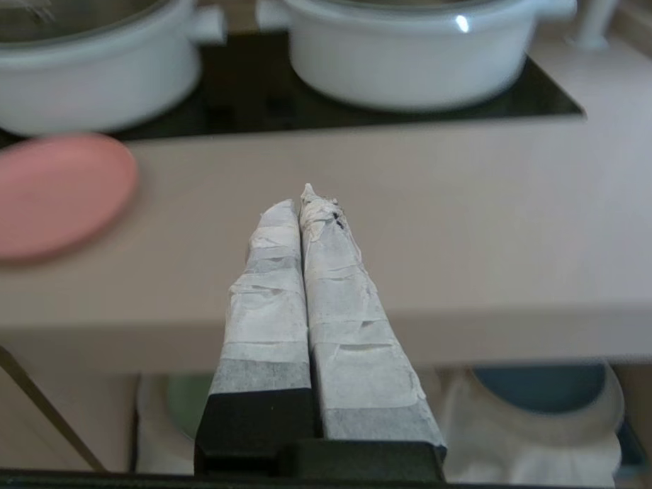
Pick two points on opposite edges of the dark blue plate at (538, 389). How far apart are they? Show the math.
True span ~ 15.9 cm
Edge pixels: (490, 391), (604, 387)
Apparent span = sqrt((604 - 490)**2 + (391 - 387)**2) = 114 px
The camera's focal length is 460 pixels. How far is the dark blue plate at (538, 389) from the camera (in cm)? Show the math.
Distance from the camera = focal length * true span / apparent span = 460 * 15.9 / 114 = 64.2 cm
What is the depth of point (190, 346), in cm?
36.7
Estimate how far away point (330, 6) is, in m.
0.497
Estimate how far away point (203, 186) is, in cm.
47.1
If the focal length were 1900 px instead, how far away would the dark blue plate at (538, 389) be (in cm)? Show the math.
Distance from the camera = focal length * true span / apparent span = 1900 * 15.9 / 114 = 265.0 cm
